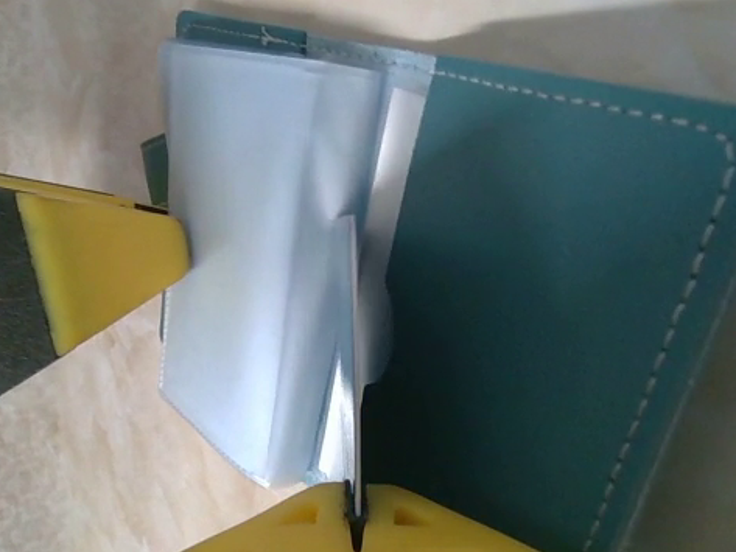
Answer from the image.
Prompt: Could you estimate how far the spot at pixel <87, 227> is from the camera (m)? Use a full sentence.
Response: The range from the camera to the spot at pixel <87, 227> is 0.134m.

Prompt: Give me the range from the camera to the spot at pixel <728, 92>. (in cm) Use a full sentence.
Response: From the lens, the spot at pixel <728, 92> is about 7.9cm away.

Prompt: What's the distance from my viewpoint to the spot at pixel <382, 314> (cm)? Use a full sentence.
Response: The spot at pixel <382, 314> is at a depth of 11.5cm.

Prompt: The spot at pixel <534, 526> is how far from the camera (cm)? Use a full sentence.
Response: Along the camera's viewing axis, the spot at pixel <534, 526> is 8.9cm out.

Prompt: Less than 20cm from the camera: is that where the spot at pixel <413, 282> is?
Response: yes

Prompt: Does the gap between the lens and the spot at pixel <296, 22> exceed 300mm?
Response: no

